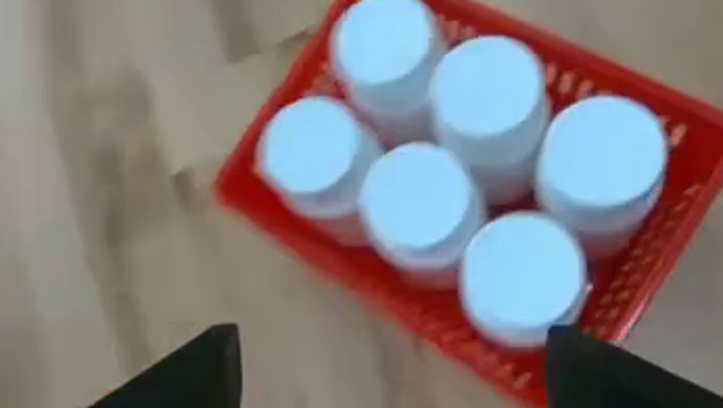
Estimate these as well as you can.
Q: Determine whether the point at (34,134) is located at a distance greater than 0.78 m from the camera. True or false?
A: false
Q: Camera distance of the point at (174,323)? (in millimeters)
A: 310 mm
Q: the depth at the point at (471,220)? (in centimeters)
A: 22.1 cm
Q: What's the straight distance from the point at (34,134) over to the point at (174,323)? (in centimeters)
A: 13.9 cm
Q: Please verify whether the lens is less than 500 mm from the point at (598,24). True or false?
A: true
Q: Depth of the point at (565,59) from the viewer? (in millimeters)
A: 247 mm
